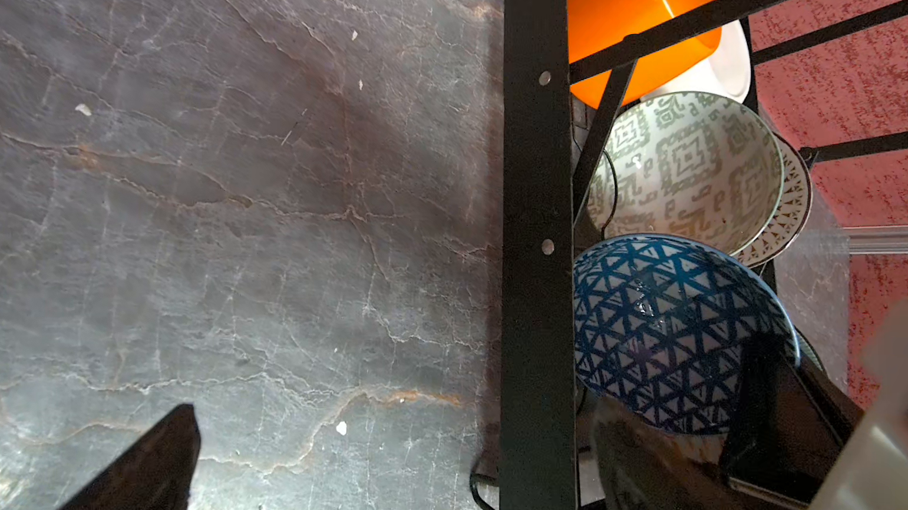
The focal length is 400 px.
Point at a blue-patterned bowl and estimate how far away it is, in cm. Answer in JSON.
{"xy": [669, 303], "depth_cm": 23.0}
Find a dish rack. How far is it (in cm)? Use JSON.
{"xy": [539, 188], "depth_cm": 23.4}
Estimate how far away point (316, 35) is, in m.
0.232
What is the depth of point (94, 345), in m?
0.165
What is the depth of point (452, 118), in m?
0.276
